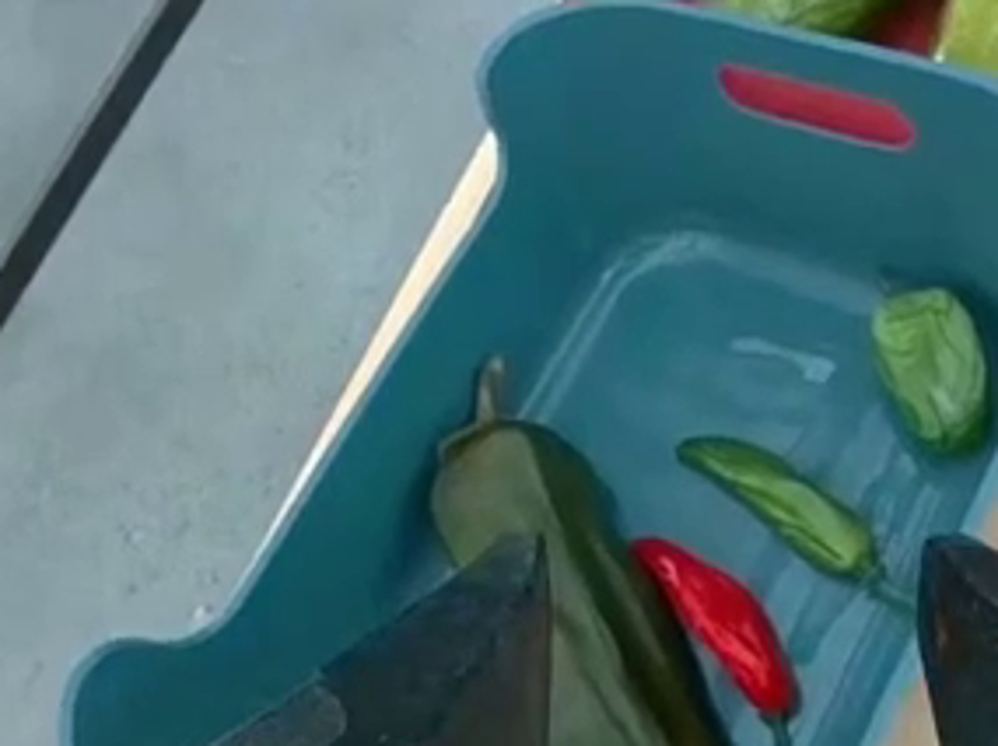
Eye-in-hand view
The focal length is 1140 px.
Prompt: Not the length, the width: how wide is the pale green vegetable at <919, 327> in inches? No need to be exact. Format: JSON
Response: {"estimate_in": 1}

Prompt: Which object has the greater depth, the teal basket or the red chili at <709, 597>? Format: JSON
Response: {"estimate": "teal basket"}

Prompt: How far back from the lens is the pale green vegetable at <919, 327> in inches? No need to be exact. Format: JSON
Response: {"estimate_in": 10}

